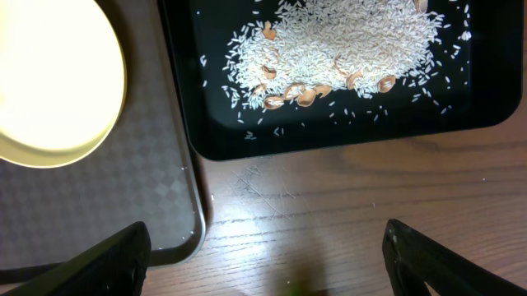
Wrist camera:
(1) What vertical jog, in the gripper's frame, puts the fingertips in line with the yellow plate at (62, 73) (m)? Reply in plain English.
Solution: Aligning the fingers with the yellow plate, as seen in the wrist camera, takes a vertical move of 0.028 m up.
